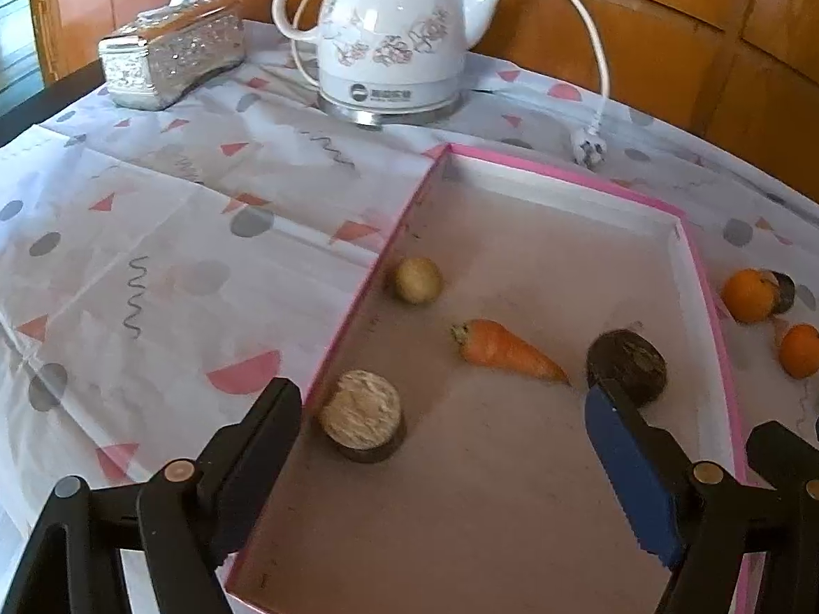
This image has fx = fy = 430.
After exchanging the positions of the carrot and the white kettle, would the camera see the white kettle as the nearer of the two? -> yes
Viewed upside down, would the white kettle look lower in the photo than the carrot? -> yes
